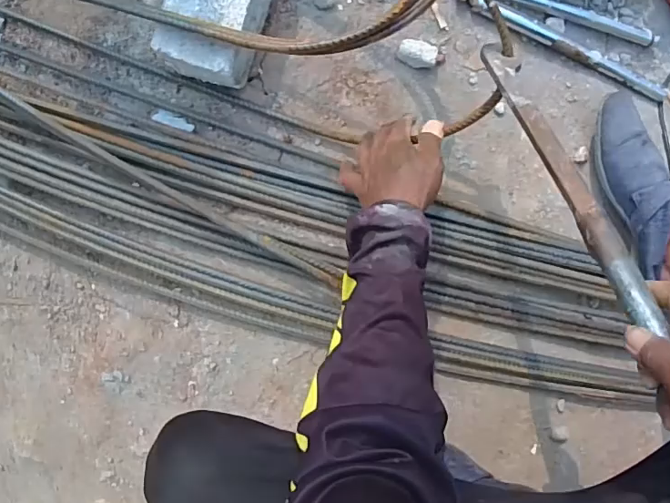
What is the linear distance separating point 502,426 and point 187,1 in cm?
65.1

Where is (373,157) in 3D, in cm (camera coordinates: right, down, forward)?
(3.7, -9.1, 54.6)

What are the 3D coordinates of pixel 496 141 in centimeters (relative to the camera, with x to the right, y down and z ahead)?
(20.5, -13.9, 68.3)

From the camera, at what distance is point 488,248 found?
0.668 metres

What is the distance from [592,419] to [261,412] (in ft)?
1.530

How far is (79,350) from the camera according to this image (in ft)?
2.226

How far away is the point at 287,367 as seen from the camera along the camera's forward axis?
2.244 ft

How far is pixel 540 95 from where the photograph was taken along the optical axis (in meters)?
0.694

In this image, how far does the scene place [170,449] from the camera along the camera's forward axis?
1.323 ft

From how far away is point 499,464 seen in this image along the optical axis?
2.378ft

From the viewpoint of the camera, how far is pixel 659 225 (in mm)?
610

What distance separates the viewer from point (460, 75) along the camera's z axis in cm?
67.8

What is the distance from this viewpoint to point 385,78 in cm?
67.1

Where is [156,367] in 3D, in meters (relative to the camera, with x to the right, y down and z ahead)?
(-0.231, 0.148, 0.676)

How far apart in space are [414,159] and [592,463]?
1.848ft
